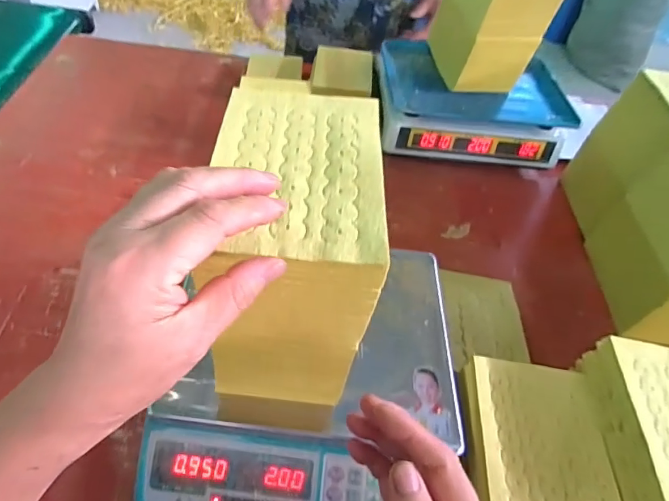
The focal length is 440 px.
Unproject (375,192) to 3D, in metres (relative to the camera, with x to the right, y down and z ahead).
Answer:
(0.025, -0.038, 0.285)

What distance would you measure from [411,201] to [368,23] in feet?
1.605

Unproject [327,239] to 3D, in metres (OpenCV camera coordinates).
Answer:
(-0.005, -0.007, 0.259)

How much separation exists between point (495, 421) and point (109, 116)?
0.768 metres

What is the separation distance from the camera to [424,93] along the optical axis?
782 millimetres

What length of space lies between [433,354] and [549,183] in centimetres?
51.8

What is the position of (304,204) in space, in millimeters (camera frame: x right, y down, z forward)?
(-20, -30, 277)

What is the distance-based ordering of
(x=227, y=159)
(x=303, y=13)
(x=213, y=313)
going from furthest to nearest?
(x=303, y=13), (x=227, y=159), (x=213, y=313)

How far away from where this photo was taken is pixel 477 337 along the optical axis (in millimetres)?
611

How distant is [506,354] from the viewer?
603 millimetres

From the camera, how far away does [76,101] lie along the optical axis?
0.758m

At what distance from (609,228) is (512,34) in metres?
0.335

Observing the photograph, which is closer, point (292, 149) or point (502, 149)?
point (292, 149)

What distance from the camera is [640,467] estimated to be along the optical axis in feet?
1.374

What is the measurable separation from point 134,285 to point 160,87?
792mm

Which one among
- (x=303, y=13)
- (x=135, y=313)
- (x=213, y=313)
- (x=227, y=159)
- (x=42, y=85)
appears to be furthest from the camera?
(x=303, y=13)

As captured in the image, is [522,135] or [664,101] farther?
[522,135]

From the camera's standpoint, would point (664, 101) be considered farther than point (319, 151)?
Yes

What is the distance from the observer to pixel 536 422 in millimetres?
458

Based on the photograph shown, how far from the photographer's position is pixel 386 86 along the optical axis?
788mm

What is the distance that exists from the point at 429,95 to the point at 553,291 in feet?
1.241

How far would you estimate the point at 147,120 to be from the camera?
774mm

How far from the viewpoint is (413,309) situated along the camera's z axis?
0.508 metres
